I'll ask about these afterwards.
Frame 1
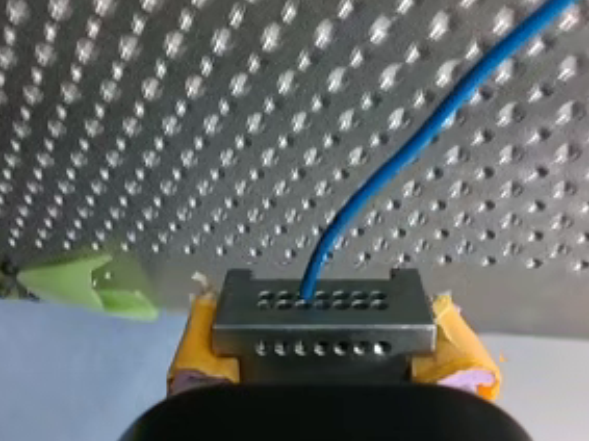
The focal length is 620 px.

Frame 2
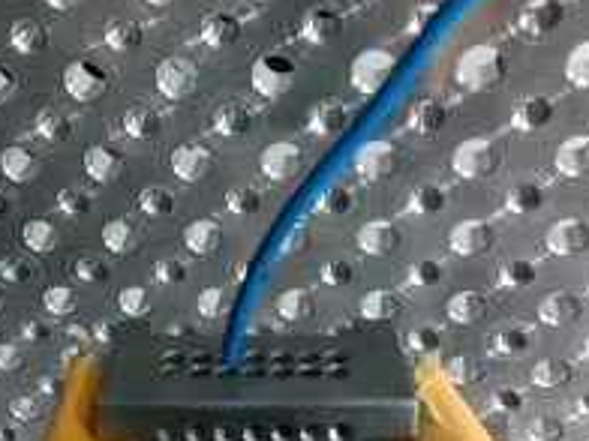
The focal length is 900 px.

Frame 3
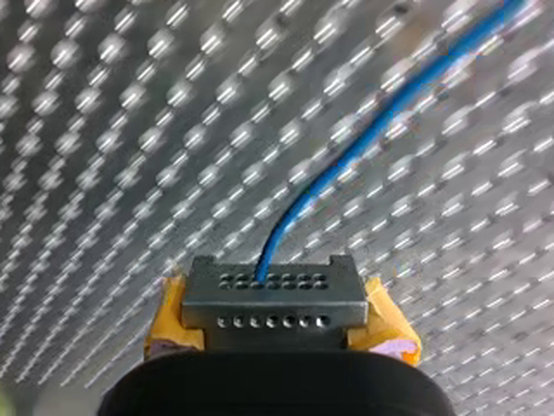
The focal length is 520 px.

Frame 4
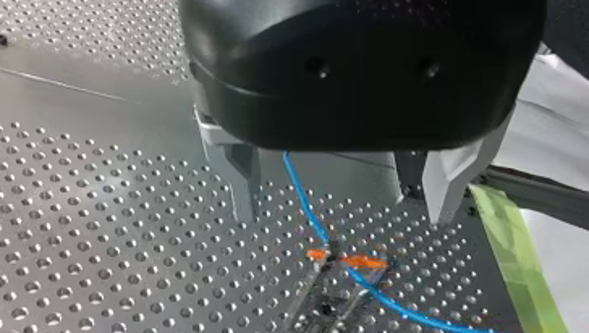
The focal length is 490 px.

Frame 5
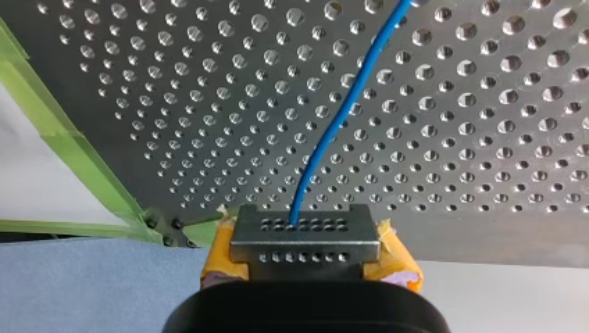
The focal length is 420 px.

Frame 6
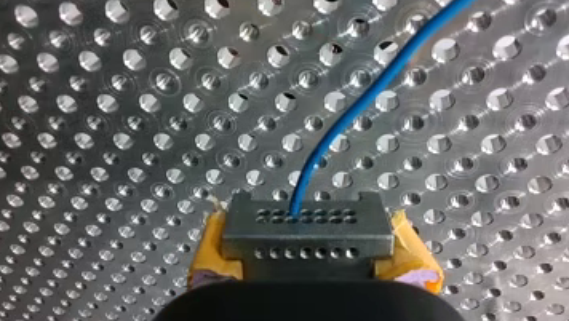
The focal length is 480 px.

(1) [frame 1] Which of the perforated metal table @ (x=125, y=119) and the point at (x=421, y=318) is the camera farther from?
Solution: The perforated metal table @ (x=125, y=119)
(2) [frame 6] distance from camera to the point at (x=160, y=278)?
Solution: 28.6 cm
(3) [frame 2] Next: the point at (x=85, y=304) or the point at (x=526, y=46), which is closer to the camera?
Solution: The point at (x=526, y=46)
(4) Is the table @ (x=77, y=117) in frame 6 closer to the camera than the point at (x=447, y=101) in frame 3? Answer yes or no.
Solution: No
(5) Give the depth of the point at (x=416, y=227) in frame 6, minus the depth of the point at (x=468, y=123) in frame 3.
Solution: 3.4 cm
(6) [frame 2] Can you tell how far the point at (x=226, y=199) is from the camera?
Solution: 20.3 cm
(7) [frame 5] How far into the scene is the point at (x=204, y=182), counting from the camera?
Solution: 33.7 cm
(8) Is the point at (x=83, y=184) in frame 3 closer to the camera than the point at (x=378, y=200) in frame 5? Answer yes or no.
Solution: Yes
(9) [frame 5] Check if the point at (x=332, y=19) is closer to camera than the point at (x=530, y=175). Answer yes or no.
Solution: Yes
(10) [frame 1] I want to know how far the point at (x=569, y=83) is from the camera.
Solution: 21.3 cm
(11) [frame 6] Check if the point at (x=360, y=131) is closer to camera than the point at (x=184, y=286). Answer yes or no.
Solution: Yes
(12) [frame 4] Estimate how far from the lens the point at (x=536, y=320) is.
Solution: 43.2 cm
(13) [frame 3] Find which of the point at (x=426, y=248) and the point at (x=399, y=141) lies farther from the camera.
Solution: The point at (x=426, y=248)
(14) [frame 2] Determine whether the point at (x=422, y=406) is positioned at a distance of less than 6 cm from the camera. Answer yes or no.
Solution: No
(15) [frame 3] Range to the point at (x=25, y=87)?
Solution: 21.1 cm
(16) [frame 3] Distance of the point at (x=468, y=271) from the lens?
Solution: 23.8 cm
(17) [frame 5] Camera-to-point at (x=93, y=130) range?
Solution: 32.4 cm
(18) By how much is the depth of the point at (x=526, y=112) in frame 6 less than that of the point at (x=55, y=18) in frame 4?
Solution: 37.9 cm
